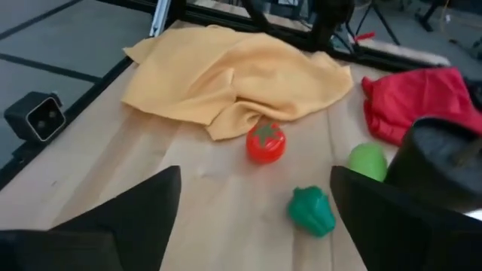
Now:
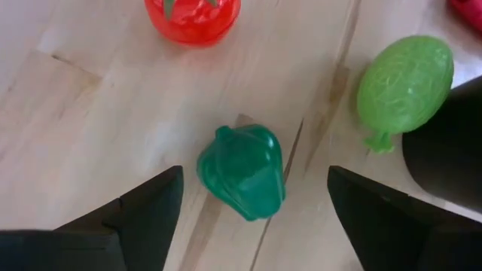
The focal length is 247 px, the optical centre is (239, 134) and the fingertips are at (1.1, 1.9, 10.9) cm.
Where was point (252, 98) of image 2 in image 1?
[299, 183]
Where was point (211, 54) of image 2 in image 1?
[272, 167]
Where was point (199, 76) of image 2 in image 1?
[270, 176]
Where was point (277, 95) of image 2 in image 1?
[310, 180]
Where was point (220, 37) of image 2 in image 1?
[279, 157]
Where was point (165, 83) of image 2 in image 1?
[256, 181]
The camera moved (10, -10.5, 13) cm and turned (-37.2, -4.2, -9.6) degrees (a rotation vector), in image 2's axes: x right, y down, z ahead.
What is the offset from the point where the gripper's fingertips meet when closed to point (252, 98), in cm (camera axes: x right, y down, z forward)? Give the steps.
In image 1: (299, 183)
Lens distortion: small
Corrected for the turn = (299, 183) rotated by (37.2, 4.2, 9.6) degrees = (329, 27)
Parallax in x = 329 - 252 = 77 px
Pixels from centre = 329 - 239 = 90 px
Depth = (focal length · move right - pixels from centre · move ahead) / parallax = (247 · 10 - 90 · 13) / 77 = (2470 - 1170) / 77 = 1300 / 77 = 16.9 cm
Right of the camera = (x - centre x) · depth / focal length = (252 - 239) · 16.9 / 247 = 0.9 cm
Down from the camera = (y - centre y) · depth / focal length = (98 - 134) · 16.9 / 247 = -2.5 cm
Offset = (right, down, depth) - fingertips = (0.9, -2.5, 16.9) - (1.1, 1.9, 10.9) = (-0.2, -4.4, 6.0) cm
Between the fingers? no
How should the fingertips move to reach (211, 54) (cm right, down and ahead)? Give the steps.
In image 1: (272, 167)
Lens distortion: small
Corrected for the turn = (272, 167) rotated by (37.2, 4.2, 9.6) degrees = (305, 2)
Parallax in x = 305 - 211 = 94 px
Pixels from centre = 305 - 239 = 66 px
Depth = (focal length · move right - pixels from centre · move ahead) / parallax = (247 · 10 - 66 · 13) / 94 = (2470 - 858) / 94 = 1612 / 94 = 17.1 cm
Right of the camera = (x - centre x) · depth / focal length = (211 - 239) · 17.1 / 247 = -1.9 cm
Down from the camera = (y - centre y) · depth / focal length = (54 - 134) · 17.1 / 247 = -5.5 cm
Offset = (right, down, depth) - fingertips = (-1.9, -5.5, 17.1) - (1.1, 1.9, 10.9) = (-3.0, -7.4, 6.2) cm
Between the fingers? no
